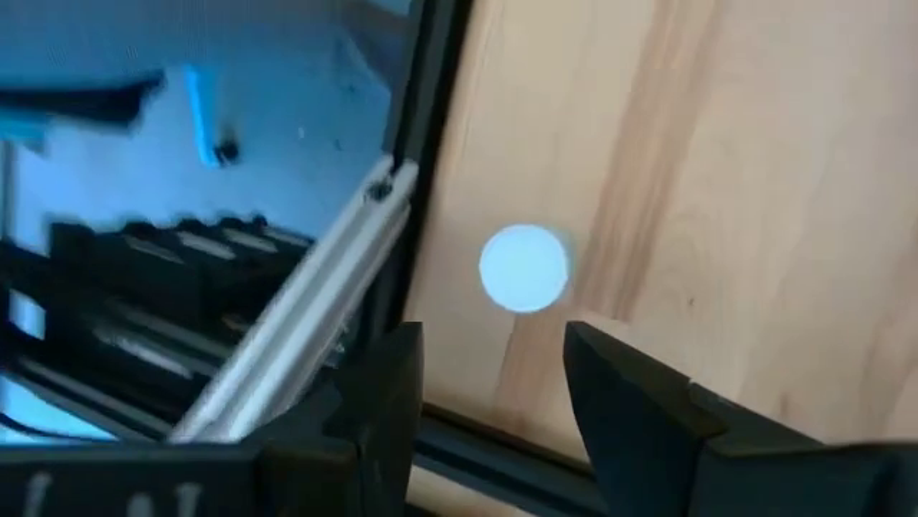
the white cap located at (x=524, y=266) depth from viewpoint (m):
0.14
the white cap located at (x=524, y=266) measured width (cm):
3
